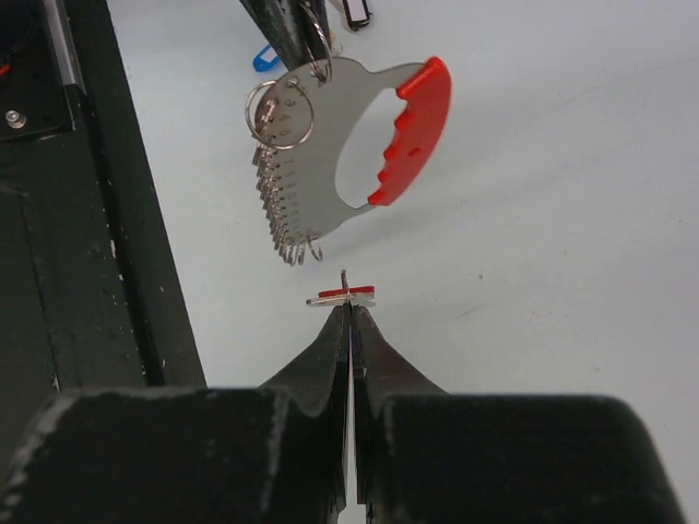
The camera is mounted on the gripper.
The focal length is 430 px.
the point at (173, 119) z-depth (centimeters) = 37.1
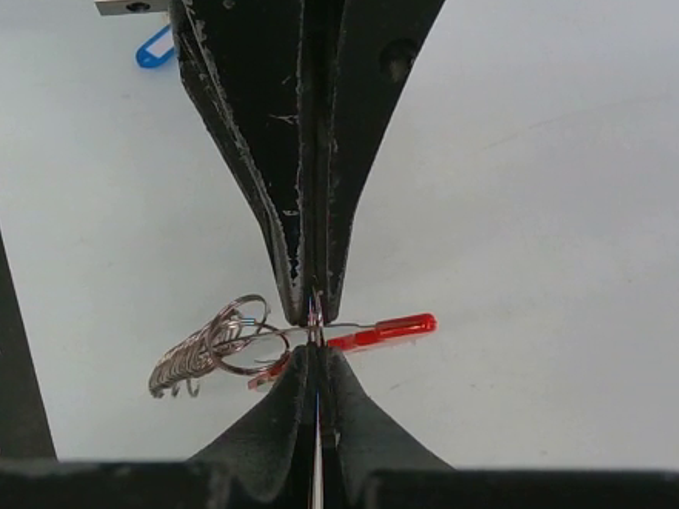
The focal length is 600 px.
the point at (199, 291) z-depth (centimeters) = 39.5
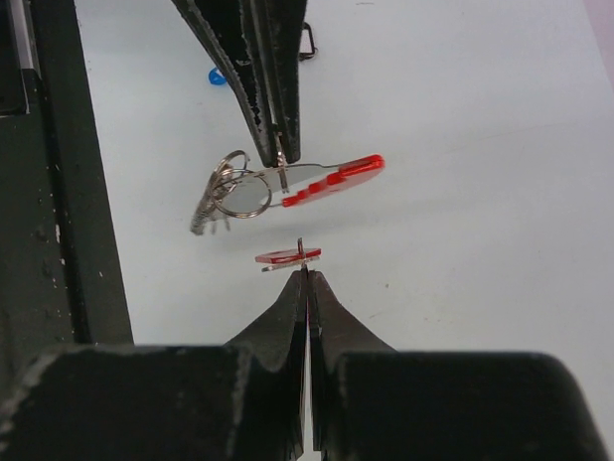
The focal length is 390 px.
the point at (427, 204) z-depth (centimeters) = 44.0
